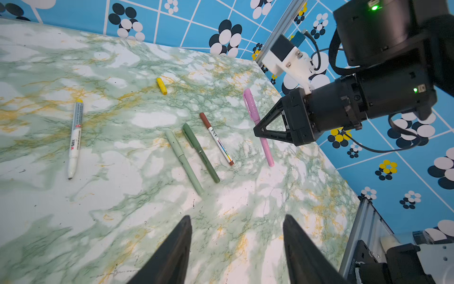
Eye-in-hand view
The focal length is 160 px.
- Swiping the pale green pen at 169,134 toward the gripper: left or right, from the camera's view?
= right
- Sorting the pale green pen at 169,134 and the pink plastic pen at 249,103 by pixel x in ascending order, which comes first, the pale green pen at 169,134 or the pink plastic pen at 249,103?
= the pale green pen
